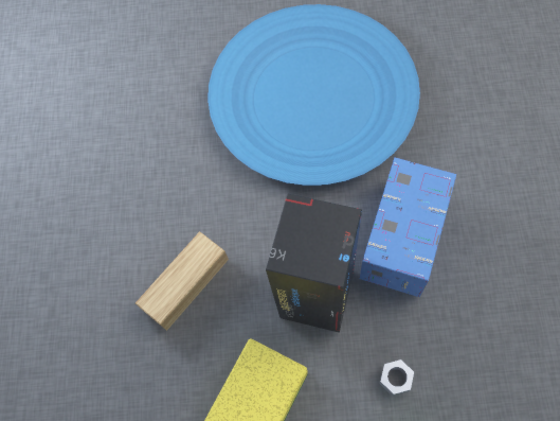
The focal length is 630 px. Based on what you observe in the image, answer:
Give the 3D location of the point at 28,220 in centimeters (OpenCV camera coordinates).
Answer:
(-30.8, 1.2, 77.8)

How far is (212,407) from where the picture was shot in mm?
649

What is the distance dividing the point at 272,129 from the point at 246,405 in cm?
34.1

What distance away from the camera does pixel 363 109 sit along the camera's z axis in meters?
0.802

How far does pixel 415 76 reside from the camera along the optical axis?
0.795m

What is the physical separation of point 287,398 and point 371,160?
0.969ft

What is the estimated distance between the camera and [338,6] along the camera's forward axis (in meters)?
0.845

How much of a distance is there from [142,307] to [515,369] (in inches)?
16.19

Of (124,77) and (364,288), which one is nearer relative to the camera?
(364,288)

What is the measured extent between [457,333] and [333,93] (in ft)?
1.110

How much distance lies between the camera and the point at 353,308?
708 mm

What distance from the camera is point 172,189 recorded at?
781mm

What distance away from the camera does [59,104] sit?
2.757ft

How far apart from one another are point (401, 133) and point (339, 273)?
29.4cm

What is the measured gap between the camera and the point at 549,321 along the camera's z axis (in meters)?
0.686

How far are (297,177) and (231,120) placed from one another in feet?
0.392

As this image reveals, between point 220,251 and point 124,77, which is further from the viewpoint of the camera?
point 124,77

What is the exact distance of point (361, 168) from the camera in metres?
0.753

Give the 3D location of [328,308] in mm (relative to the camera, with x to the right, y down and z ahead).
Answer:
(47, 94, 606)

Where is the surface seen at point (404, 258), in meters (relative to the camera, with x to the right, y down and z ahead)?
(0.132, 0.050, 0.657)
